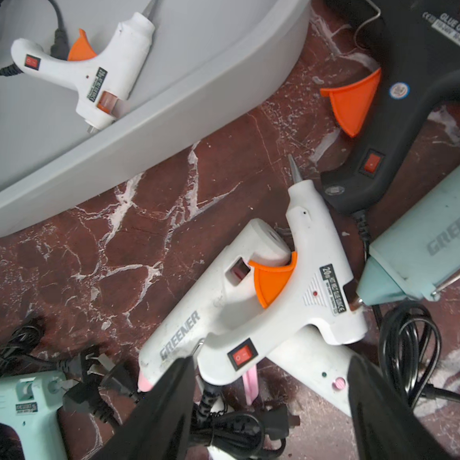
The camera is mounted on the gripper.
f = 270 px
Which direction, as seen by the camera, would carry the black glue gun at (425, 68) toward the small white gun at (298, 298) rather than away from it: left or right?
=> left
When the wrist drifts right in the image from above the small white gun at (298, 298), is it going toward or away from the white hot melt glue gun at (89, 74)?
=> away from
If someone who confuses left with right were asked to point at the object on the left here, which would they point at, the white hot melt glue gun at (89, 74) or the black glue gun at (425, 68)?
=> the black glue gun
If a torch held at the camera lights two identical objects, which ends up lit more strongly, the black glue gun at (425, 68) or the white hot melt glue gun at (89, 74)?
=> the black glue gun
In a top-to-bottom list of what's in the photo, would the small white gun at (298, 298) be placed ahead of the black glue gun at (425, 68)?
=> no
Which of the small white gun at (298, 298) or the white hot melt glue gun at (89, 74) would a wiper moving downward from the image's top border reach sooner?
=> the white hot melt glue gun
